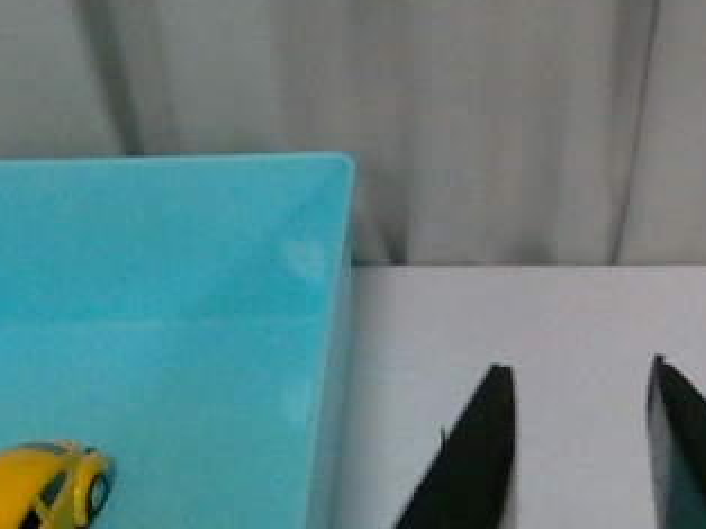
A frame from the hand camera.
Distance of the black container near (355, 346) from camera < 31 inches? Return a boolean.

This image doesn't seem to have a black container in it.

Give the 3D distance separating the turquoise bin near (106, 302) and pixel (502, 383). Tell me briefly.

I get 17.5 inches.

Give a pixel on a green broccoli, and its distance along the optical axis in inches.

The camera can't see the green broccoli from here.

